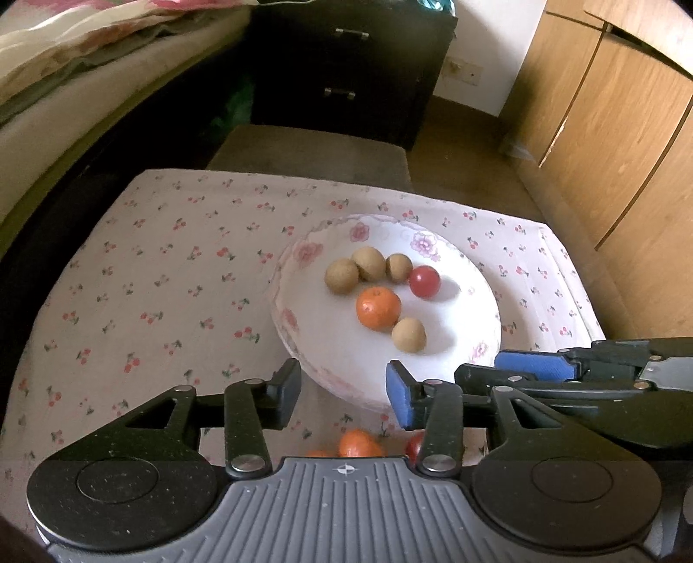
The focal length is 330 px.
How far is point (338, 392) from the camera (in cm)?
18.6
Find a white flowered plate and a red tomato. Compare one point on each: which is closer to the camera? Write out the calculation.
White flowered plate: pixel (295, 333), depth ≈ 21.7 cm
Red tomato: pixel (425, 282), depth ≈ 26.3 cm
Depths: 21.7 < 26.3
Closer: white flowered plate
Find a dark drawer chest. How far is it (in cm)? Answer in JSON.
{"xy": [346, 69], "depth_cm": 77.0}
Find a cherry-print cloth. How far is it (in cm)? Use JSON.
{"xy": [172, 282], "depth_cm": 24.7}
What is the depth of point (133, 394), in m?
0.184
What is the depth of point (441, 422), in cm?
7.7
